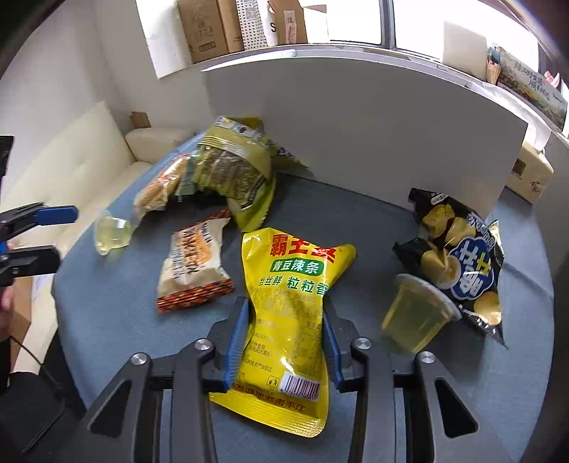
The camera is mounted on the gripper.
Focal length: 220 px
- Which one's nearer, the spot at pixel <440, 125> or the spot at pixel <395, 240>?
A: the spot at pixel <395, 240>
B: the spot at pixel <440, 125>
- B
- Under 7 in from the camera, the spot at pixel <290, 345>?
A: Yes
B: No
- A
- Compute the norm of the vector from the spot at pixel <395, 240> to the spot at pixel <440, 125>.
A: 4 in
B: 7 in
- A
